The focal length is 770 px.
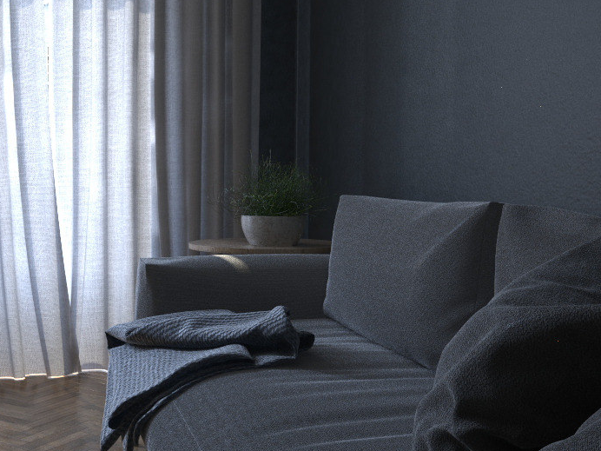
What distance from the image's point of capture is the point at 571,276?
1073 millimetres

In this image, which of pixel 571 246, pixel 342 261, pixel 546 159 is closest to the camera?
pixel 571 246

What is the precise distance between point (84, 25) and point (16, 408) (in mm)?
1605

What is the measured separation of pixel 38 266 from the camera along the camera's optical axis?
3216mm

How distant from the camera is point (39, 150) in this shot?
127 inches

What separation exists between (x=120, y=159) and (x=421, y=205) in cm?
178

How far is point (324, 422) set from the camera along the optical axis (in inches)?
53.1

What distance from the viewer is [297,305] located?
238 centimetres

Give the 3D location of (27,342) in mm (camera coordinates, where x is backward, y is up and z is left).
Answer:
(-3277, -505, 1175)

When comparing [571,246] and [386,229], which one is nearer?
[571,246]

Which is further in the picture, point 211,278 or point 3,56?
point 3,56

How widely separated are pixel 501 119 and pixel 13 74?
6.83 feet

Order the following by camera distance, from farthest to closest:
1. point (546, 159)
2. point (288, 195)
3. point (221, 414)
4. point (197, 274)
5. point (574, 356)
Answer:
point (288, 195) > point (197, 274) > point (546, 159) > point (221, 414) > point (574, 356)

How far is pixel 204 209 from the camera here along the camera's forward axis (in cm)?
350

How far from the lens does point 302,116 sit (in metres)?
3.72

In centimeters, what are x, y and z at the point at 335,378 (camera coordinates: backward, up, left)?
(-164, -32, -7)

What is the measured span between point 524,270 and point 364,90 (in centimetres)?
176

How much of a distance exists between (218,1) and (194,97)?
446 millimetres

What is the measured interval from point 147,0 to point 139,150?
66 centimetres

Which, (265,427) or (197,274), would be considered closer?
(265,427)

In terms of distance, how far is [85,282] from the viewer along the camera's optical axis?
3.36 metres

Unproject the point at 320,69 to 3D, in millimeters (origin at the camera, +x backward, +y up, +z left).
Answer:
(-3476, 703, -88)

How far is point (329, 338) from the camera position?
2.06 m
